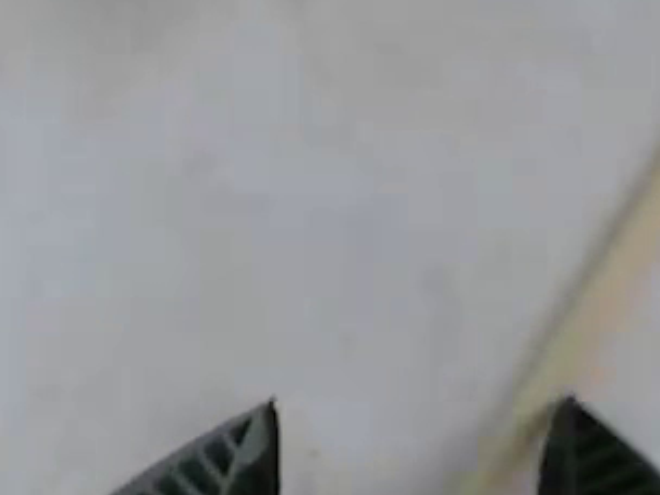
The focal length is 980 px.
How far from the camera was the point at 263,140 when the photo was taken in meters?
0.15

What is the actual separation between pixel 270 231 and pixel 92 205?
0.099 ft

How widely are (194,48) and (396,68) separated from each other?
1.22 inches

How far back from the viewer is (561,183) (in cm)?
14.8

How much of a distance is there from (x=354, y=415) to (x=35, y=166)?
0.07m

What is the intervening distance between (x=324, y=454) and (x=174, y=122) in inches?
2.53

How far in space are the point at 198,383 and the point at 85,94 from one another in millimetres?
54

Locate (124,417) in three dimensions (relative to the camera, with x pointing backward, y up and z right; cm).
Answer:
(-17.9, -3.1, -3.7)

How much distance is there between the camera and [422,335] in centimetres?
16.3

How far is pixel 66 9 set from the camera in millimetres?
151

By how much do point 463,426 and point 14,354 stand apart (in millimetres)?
81

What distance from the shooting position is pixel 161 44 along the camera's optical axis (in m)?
0.15

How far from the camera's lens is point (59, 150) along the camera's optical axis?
0.16 metres

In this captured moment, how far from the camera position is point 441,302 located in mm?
160

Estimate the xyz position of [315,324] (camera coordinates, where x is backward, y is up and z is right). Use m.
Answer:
(-0.166, -0.013, -0.002)

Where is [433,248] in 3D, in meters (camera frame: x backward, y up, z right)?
(-0.156, 0.000, 0.016)

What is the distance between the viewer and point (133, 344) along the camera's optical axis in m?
0.17

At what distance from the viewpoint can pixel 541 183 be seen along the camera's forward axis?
149 millimetres
